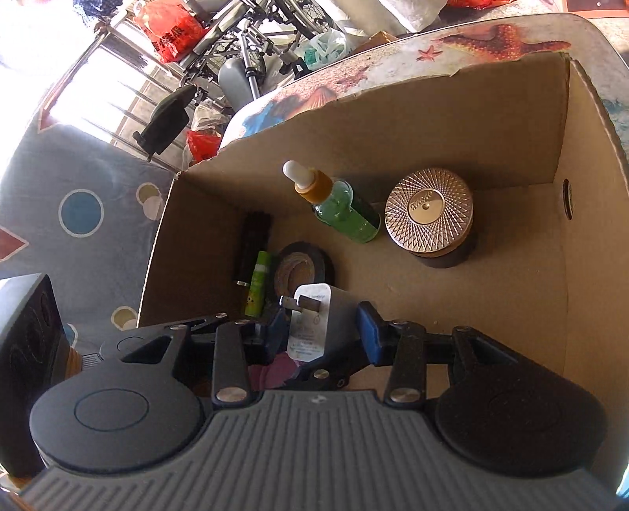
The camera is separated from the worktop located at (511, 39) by two hundred twelve millimetres.
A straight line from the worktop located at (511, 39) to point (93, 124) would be one thousand five hundred ninety-nine millimetres long.
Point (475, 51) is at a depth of two hundred thirty-nine millimetres.
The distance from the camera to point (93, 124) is one thousand forty-five millimetres.
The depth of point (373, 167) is one hundred ninety-eight millimetres.
